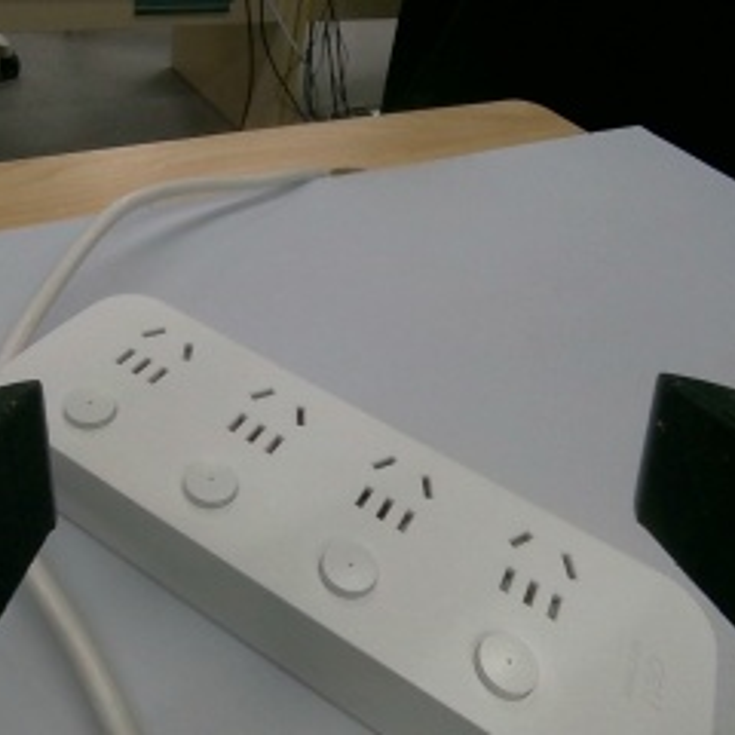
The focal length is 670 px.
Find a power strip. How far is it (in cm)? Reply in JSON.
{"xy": [448, 610], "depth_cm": 16.1}
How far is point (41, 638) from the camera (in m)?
0.171
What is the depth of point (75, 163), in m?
0.369
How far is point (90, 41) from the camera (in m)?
2.044
